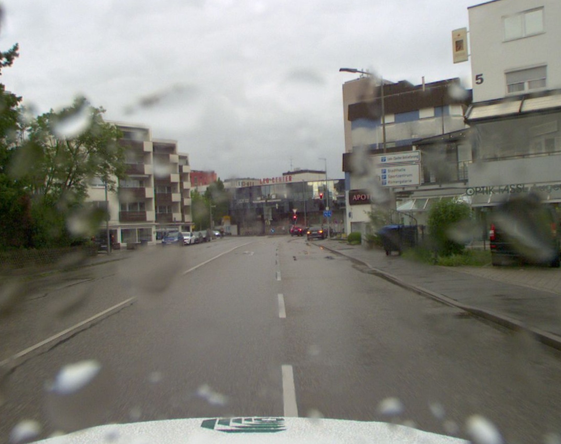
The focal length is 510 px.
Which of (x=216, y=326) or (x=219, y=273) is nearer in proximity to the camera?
(x=216, y=326)

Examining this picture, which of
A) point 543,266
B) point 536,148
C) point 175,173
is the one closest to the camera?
point 543,266

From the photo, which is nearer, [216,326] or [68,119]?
[216,326]

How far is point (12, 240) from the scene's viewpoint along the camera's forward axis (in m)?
22.6

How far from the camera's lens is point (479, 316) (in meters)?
8.76

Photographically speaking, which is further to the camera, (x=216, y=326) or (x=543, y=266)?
(x=543, y=266)

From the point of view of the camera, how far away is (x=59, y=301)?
36.6 ft

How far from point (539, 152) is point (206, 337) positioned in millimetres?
23513

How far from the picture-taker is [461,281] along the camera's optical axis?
12836 millimetres

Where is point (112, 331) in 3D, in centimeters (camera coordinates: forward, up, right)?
(740, -162, -255)

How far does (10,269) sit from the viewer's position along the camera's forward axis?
71.7 feet

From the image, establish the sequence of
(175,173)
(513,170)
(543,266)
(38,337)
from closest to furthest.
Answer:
(38,337)
(543,266)
(513,170)
(175,173)

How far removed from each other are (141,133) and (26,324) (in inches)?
2166

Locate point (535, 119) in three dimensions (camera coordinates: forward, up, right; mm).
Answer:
(28331, 5315, 13222)

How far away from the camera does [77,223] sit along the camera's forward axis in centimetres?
3160

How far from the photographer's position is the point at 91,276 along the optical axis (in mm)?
18773

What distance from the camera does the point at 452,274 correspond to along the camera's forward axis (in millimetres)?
14520

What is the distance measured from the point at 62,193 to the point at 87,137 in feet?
14.8

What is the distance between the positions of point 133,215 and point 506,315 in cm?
5682

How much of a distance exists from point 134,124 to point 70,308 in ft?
173

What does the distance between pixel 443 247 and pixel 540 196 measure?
8.97m

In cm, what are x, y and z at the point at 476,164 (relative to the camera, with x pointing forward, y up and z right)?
(2715, 287, 979)

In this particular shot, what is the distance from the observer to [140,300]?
10570 millimetres
